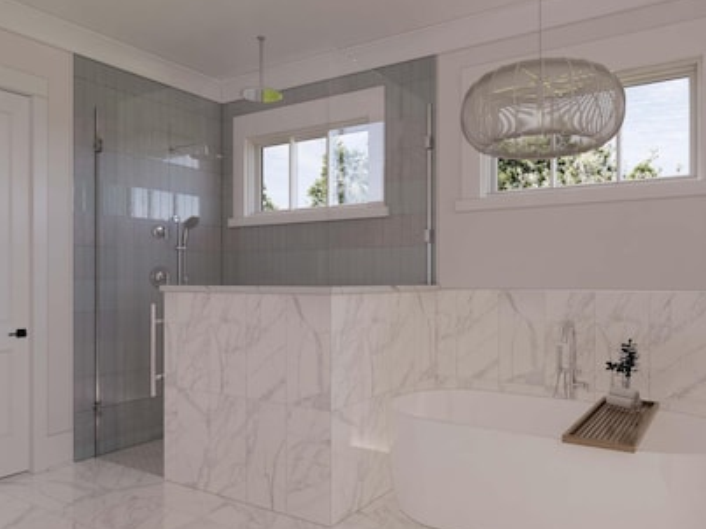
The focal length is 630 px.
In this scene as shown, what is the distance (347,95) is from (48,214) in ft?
6.38

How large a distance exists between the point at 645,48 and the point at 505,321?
1645 mm

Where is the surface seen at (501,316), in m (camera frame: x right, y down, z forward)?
(0.86, 0.30, 3.59)

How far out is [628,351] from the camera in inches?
123

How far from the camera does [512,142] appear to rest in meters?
2.64

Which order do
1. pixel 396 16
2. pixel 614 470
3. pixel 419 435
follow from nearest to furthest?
1. pixel 614 470
2. pixel 419 435
3. pixel 396 16

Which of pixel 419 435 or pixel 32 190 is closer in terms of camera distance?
pixel 419 435

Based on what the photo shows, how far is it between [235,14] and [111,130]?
103 centimetres

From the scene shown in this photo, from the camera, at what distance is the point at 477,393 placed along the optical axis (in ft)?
11.3

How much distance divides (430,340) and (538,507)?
4.35 feet

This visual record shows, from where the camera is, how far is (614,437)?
2.43 meters

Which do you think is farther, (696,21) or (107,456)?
(107,456)

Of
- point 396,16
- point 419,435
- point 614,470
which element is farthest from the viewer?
point 396,16

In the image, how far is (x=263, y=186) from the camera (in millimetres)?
3997

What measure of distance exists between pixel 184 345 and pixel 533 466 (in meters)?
2.02

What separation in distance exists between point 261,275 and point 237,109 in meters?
1.28

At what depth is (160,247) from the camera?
3.89 metres

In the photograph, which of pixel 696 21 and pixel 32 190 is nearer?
pixel 696 21

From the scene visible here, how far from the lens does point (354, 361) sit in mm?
3116

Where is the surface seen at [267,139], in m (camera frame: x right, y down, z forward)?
(-0.53, -0.78, 3.90)

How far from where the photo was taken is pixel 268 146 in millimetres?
3908

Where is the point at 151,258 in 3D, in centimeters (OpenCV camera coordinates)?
(-121, -4, 385)

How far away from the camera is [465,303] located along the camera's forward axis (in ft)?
12.2
